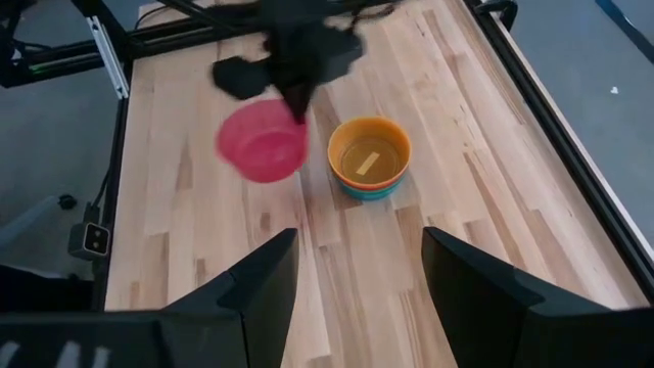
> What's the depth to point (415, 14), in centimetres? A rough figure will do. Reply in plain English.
Along the camera's viewing axis, point (415, 14) is 71 centimetres out.
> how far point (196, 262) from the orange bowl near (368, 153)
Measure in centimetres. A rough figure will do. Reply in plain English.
Taking depth into account, point (196, 262) and the orange bowl near (368, 153) are 32 centimetres apart.
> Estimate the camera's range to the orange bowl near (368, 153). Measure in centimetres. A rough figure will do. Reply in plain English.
The z-distance from the camera to the orange bowl near (368, 153) is 55 centimetres.
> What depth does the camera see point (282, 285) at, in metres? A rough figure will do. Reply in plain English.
The camera sees point (282, 285) at a depth of 0.08 metres.
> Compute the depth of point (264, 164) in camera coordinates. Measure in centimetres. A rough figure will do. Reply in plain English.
Point (264, 164) lies at roughly 41 centimetres from the camera.
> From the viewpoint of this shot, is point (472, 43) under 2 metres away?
yes
